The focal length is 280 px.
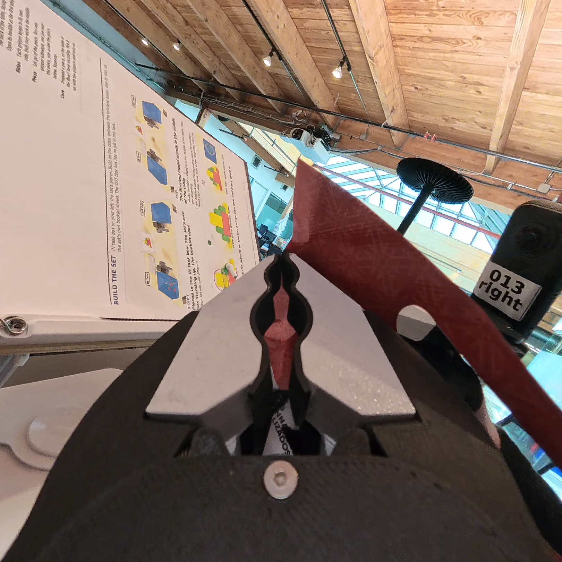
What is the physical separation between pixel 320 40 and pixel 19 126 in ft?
14.079

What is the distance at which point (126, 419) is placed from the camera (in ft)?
0.204

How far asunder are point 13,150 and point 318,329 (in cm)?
25.5

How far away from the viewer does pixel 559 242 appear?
17.2 centimetres

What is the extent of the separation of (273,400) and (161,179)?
0.283 meters

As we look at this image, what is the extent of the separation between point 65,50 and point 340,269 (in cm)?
32.9

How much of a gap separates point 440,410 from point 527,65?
3.420 m

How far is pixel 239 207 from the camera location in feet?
1.441

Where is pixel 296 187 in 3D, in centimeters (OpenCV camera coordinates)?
(0.7, -4.1, 12.4)

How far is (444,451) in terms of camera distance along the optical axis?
5.6 centimetres

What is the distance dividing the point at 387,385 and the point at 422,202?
5.446ft

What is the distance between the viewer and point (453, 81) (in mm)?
2915

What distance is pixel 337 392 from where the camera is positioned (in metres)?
0.067

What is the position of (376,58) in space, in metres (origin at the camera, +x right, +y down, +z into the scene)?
(0.954, -2.219, 2.836)

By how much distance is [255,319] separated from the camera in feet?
0.307

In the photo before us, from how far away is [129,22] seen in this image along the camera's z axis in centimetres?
509.0

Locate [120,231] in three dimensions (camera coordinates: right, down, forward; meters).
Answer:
(-0.144, -0.043, 0.253)

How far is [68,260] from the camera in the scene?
0.209 m
